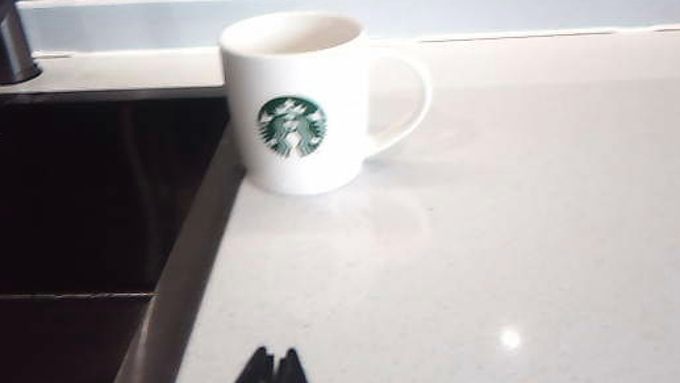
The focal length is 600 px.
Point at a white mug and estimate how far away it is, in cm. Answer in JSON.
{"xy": [293, 65], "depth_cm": 31.4}
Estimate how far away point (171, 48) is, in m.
0.61
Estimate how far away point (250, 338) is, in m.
0.25
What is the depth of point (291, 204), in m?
0.34
